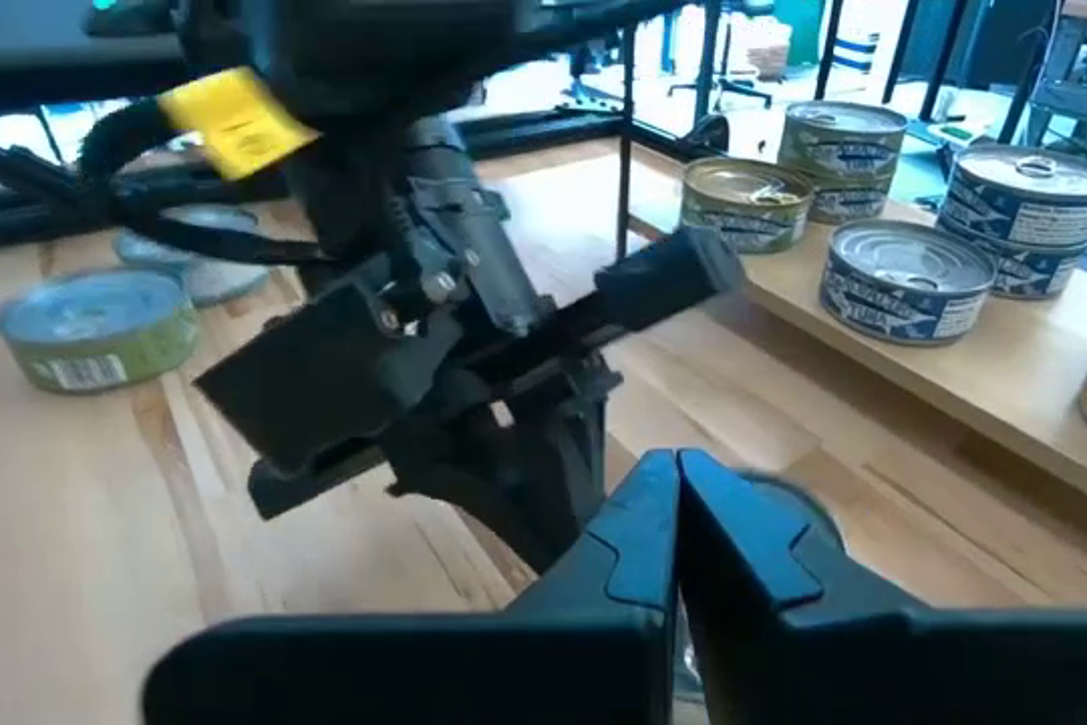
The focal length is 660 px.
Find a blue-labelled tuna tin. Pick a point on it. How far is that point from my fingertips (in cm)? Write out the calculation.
Where the fingertips would meet: at (685, 476), depth: about 10.9 cm
Blue-labelled tuna tin: at (910, 274), depth: about 33.5 cm
Forward = object depth - fingertip depth = 33.5 - 10.9 = 22.6 cm
Right of the fingertips: about 13.7 cm
Down from the fingertips: about -6.4 cm
Total distance = sqrt(forward^2 + right^2 + down^2) = sqrt(22.6^2 + 13.7^2 + (-6.4)^2) = 27.2 cm
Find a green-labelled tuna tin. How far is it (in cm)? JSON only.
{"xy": [95, 329], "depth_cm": 33.4}
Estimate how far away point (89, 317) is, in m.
0.342
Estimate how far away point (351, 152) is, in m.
0.181
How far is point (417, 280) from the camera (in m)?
0.152
